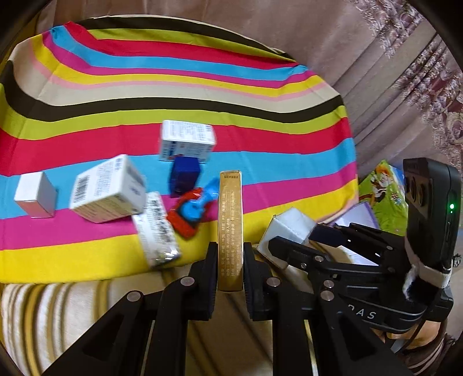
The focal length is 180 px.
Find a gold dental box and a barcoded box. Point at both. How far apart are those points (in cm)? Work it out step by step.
Gold dental box: at (230, 231), depth: about 10.3 cm
Barcoded box: at (108, 189), depth: about 11.7 cm
Gap in the image plane: about 9.8 cm
Depth gap = 11.7 - 10.3 = 1.4 cm
Distance = sqrt(gap in the image plane^2 + depth gap^2) = sqrt(9.8^2 + 1.4^2) = 9.9 cm
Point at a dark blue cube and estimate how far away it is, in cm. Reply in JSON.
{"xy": [185, 175], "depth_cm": 17.3}
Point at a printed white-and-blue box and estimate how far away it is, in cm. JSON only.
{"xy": [186, 143], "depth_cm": 20.2}
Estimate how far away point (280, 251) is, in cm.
13.4
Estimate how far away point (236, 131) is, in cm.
31.4
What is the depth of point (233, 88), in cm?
41.6
